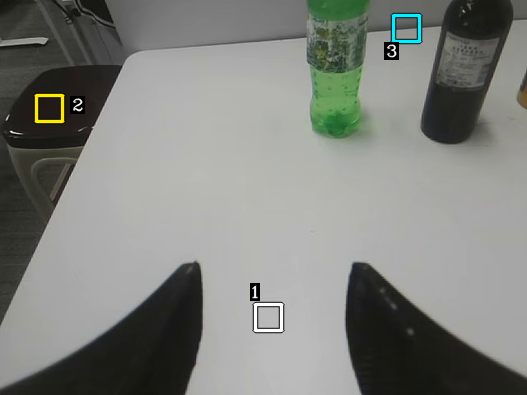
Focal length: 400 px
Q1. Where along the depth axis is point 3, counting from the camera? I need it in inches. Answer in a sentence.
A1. That's 23.2 in.

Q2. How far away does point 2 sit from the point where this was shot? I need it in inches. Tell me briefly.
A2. Estimated at 30.1 in.

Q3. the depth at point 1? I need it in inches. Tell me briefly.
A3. Maybe 12.6 in.

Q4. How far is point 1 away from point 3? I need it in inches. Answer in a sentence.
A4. I get 18.7 in.

